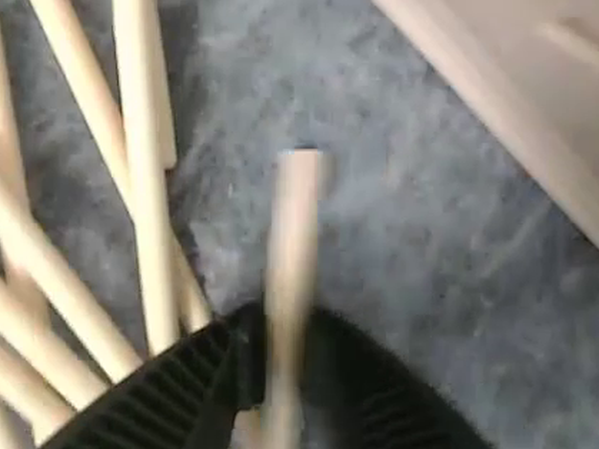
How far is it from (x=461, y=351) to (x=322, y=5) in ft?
0.23

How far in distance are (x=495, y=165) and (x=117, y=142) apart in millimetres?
68

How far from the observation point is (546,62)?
0.368 ft

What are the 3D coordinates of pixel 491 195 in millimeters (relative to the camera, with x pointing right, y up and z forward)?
(36, 5, 119)

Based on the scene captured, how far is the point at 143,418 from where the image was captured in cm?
9.1

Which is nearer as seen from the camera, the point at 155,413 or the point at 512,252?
the point at 155,413

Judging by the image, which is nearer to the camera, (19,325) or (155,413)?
(155,413)

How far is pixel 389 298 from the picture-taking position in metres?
0.12

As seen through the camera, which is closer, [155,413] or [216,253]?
[155,413]

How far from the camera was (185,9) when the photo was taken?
0.11m

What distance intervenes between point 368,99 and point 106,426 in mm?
67

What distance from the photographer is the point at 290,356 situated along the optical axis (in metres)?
0.13

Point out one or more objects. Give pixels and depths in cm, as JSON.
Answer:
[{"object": "single chopstick", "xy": [292, 249], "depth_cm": 12.2}]

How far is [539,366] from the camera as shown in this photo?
0.427 ft

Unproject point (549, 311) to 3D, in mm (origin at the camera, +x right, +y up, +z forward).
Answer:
(49, -17, 126)

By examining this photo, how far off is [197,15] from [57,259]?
0.165 feet

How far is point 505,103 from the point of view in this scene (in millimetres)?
114

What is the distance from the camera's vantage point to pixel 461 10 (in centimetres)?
10.9
